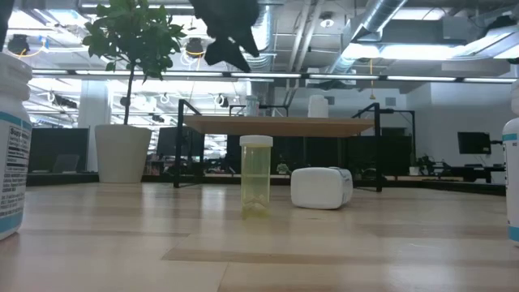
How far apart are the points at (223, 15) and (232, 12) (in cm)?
3.5
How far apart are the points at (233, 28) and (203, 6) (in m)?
0.082
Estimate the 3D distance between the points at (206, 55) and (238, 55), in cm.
7.4
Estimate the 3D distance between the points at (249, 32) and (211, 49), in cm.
10.2
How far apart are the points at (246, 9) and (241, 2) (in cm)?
1.4
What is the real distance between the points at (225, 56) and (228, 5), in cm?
10.6
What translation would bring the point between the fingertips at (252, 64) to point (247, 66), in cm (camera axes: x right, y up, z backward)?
-1.0, 0.2, -2.1
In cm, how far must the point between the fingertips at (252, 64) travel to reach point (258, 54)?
2.6
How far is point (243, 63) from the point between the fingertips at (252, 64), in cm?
2.8
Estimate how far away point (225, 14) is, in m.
0.465
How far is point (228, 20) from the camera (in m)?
0.433
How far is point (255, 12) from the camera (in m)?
0.513
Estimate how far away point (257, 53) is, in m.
0.466
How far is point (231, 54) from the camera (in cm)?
51.1
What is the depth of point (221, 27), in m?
0.478
